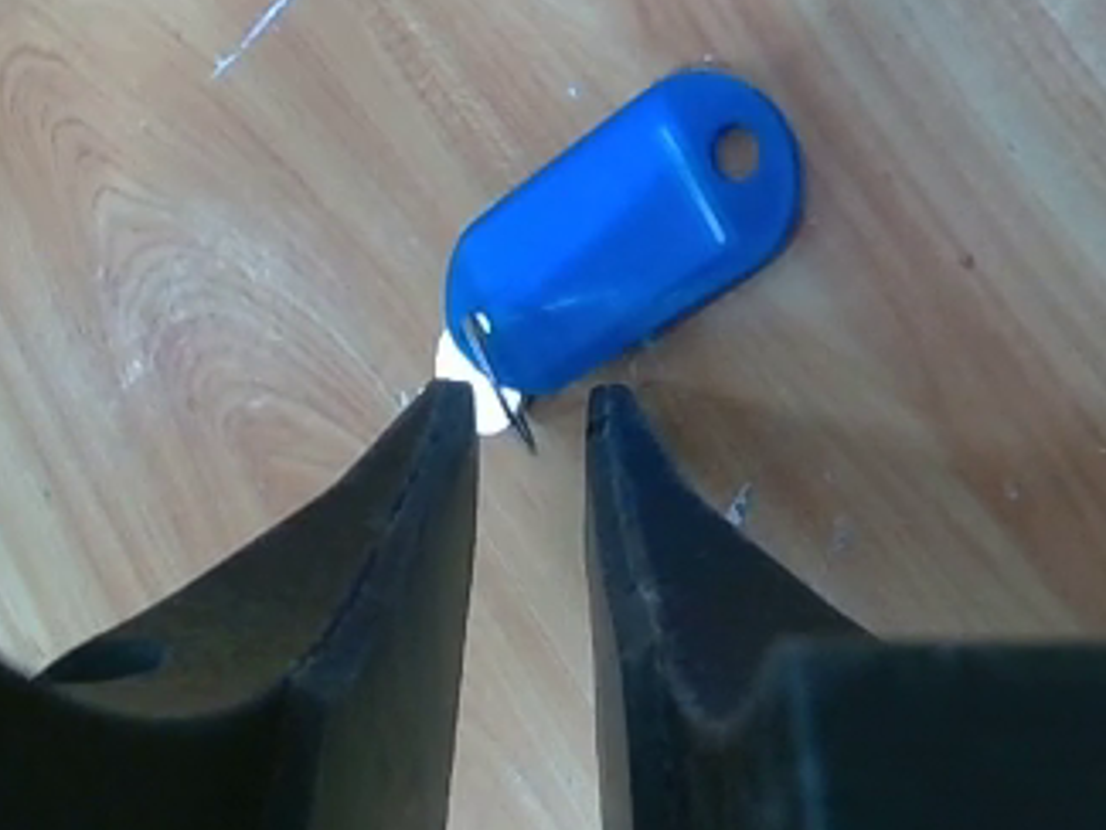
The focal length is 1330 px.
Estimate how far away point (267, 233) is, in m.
0.183
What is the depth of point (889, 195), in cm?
12.9
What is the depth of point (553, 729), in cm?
16.5
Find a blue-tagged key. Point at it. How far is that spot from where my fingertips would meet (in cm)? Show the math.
Where the fingertips would meet: pixel (528, 417), depth: about 14.9 cm
Blue-tagged key: pixel (675, 198), depth: about 13.8 cm
Ahead = object depth - fingertip depth = 13.8 - 14.9 = -1.1 cm
Right of the fingertips: about 1.6 cm
Down from the fingertips: about -2.4 cm
Distance = sqrt(ahead^2 + right^2 + down^2) = sqrt((-1.1)^2 + 1.6^2 + (-2.4)^2) = 3.1 cm
